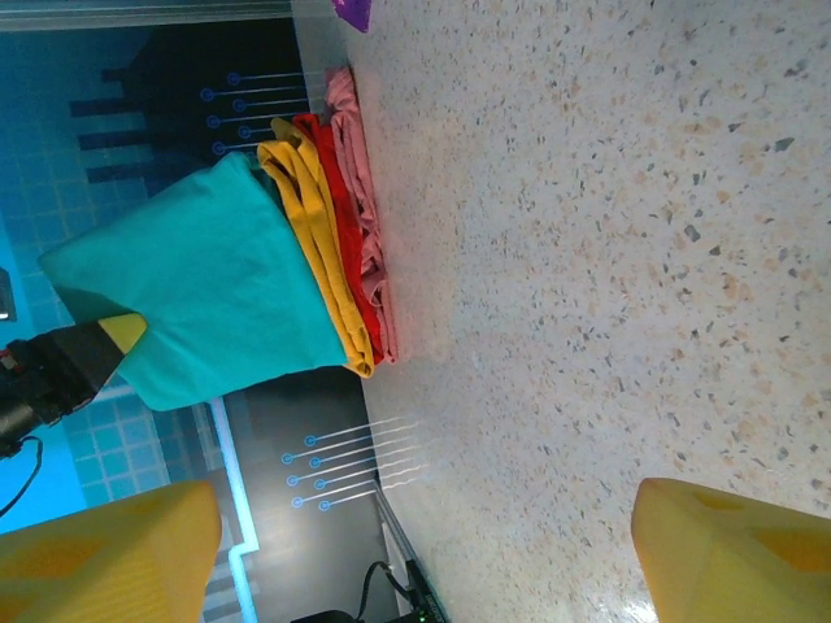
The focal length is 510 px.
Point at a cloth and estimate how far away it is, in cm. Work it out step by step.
Pixel: (205, 260)
Endpoints: (144, 206), (243, 387)
Apparent span = √((243 - 144)² + (387 - 206)²) = 206 px
Actual span ≈ 17.3 cm
Distance from the camera = focal length × actual span / apparent span = 510 × 17.3 / 206 = 42.8 cm
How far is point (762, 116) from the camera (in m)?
0.10
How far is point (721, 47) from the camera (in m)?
0.10
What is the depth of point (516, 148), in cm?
19.2
